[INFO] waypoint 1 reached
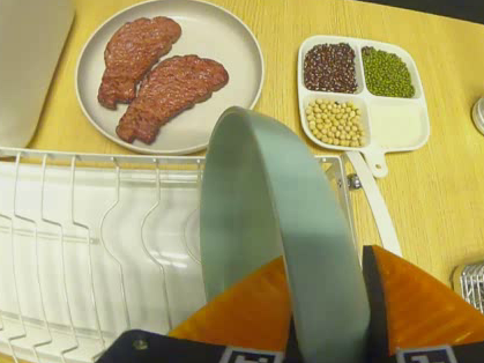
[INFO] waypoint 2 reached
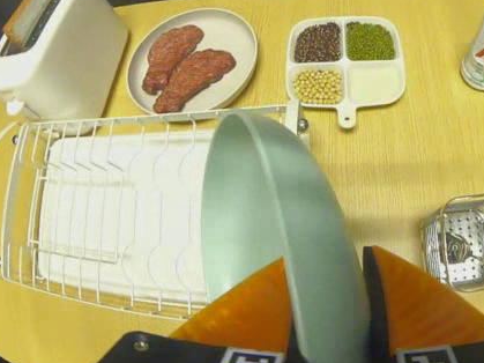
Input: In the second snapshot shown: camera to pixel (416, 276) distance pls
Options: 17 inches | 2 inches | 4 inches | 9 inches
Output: 4 inches
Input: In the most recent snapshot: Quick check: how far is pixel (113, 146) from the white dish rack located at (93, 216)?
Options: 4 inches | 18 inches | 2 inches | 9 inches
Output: 4 inches
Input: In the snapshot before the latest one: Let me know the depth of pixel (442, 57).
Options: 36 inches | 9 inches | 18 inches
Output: 18 inches
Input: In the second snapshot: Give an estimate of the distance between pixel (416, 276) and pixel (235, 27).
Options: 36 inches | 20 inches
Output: 20 inches
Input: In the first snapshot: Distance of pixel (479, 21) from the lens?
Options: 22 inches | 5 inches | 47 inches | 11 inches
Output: 22 inches
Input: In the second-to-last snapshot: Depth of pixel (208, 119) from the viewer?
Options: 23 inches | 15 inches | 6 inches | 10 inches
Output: 15 inches
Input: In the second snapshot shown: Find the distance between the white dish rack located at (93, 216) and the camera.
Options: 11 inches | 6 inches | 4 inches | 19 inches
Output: 19 inches
